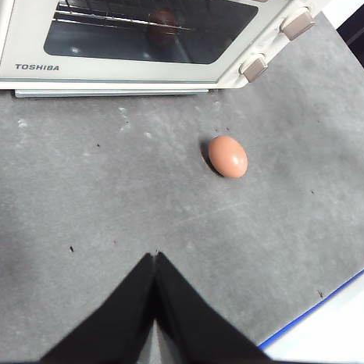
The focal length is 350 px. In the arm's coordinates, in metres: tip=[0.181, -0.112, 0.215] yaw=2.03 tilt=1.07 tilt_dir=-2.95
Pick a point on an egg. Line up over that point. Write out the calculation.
Egg: at (227, 154)
Where the gripper would land: (40, 361)
Gap right in the image ≈ 0.180 m
Gap up in the image ≈ 0.243 m
Image right, in the arm's axes = (cos(yaw), sin(yaw)) = (cos(2.03), sin(2.03)) = (-0.443, 0.896)
Image up, in the arm's axes = (-sin(yaw), cos(yaw)) = (-0.896, -0.443)
Move = gap right × image right + gap up × image up = 0.180 × (-0.443, 0.896) + 0.243 × (-0.896, -0.443) = (-0.297, 0.054) m
Target = tip + move = (0.181, -0.112) + (-0.297, 0.054) = (-0.116, -0.058) m
Length of the move = √((-0.297)² + 0.054²) = 0.302 m
Lined up before the move (within 0.02 m)? 0.302 ≥ 0.02, so no
